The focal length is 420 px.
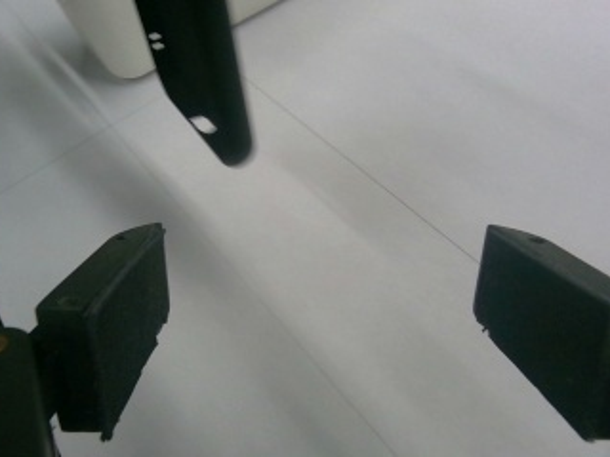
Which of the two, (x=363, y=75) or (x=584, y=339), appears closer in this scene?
(x=584, y=339)

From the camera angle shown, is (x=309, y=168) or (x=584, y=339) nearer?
(x=584, y=339)

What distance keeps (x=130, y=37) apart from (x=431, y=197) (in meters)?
0.21

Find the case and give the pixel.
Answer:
(199, 73)

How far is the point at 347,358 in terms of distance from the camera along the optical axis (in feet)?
0.62

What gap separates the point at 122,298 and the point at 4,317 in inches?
7.15

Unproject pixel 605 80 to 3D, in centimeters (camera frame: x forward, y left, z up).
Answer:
(26.4, -18.4, 9.1)

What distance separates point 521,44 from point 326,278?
21.6 cm

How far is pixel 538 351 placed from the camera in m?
0.08

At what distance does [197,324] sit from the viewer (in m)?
0.20

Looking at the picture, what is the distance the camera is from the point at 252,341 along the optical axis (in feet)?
0.64

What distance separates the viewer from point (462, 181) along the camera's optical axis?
0.23 metres

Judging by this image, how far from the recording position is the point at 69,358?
66mm

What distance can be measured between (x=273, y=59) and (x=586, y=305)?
10.51 inches

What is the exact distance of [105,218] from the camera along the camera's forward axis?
23.3 cm

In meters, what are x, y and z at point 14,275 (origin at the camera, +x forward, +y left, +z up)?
(0.218, 0.160, -0.026)

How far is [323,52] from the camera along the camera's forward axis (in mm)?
294

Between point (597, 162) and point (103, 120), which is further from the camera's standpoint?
point (103, 120)

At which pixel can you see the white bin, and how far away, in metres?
(117, 37), 0.258 metres
